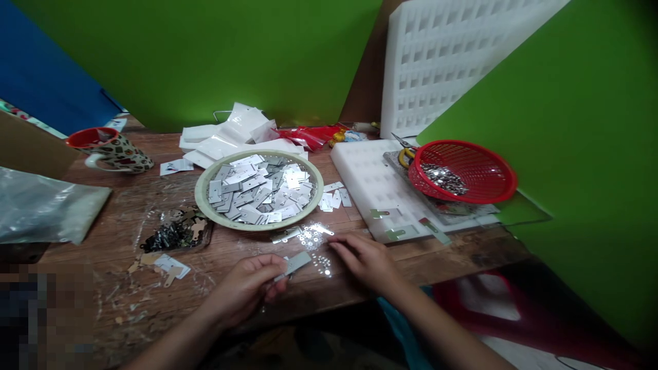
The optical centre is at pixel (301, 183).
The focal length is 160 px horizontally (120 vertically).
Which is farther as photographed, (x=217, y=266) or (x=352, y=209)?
(x=352, y=209)

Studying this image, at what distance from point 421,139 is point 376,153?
13.7 centimetres

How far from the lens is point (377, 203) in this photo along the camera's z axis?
330mm

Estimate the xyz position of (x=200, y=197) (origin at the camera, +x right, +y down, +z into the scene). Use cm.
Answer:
(-17.4, 3.1, 27.8)

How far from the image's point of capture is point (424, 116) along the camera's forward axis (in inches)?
17.59

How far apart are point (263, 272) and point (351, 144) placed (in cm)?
43.6

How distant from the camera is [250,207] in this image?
293mm

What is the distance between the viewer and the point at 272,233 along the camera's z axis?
336mm

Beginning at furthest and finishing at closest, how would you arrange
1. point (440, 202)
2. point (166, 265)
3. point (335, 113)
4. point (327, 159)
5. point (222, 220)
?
point (335, 113) → point (327, 159) → point (440, 202) → point (166, 265) → point (222, 220)

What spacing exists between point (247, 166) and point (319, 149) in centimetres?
24.9

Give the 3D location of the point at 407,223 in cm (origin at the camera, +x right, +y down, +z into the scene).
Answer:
(19.9, 9.9, 30.4)

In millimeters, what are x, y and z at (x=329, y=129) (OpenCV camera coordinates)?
(100, -259, 579)

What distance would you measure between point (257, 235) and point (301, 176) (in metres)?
0.185

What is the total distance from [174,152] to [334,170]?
0.461 metres

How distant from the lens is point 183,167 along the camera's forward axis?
0.418m

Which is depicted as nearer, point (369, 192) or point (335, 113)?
point (369, 192)

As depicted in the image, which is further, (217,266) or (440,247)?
(440,247)

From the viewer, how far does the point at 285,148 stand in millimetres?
432

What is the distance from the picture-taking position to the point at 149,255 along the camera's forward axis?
0.972 ft

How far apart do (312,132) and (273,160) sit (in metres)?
0.200

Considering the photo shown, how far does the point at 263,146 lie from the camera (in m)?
0.434

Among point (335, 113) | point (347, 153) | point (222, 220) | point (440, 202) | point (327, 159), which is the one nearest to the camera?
point (222, 220)

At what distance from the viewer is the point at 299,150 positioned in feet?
1.495
